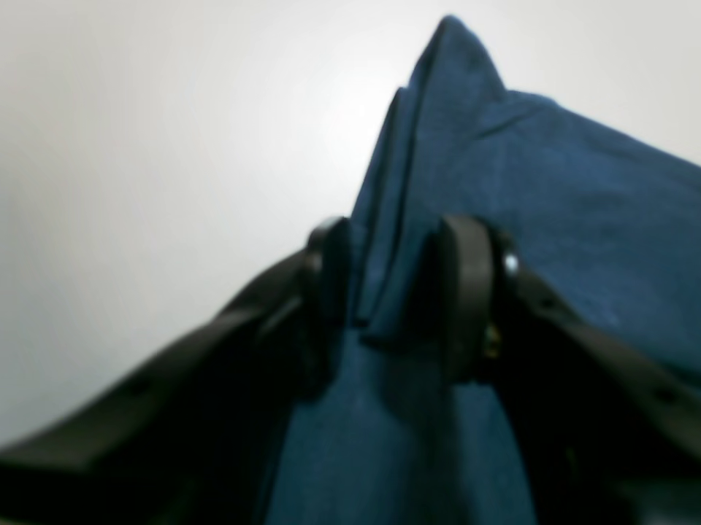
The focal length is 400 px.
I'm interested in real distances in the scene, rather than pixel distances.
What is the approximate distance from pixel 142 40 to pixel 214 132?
0.115ft

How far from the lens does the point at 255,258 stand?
0.119 meters

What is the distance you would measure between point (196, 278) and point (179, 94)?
0.180ft

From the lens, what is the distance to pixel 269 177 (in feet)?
0.400

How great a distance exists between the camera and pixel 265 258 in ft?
0.392

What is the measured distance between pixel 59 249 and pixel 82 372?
34mm

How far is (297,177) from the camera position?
12.2 centimetres

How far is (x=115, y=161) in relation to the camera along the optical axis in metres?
0.120

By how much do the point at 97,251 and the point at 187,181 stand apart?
30mm

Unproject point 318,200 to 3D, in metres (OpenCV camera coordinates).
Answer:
(-0.009, -0.019, 0.122)

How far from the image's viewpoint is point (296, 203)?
12.1 centimetres

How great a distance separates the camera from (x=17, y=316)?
0.113m

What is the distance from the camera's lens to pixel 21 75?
12.1 cm

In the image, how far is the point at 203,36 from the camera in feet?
0.417

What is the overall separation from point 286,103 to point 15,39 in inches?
2.97

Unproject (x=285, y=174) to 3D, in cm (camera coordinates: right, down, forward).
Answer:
(-1.9, -2.6, 12.2)

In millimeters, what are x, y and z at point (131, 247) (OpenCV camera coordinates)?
(-59, -4, 117)

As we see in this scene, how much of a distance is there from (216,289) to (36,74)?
0.078 m
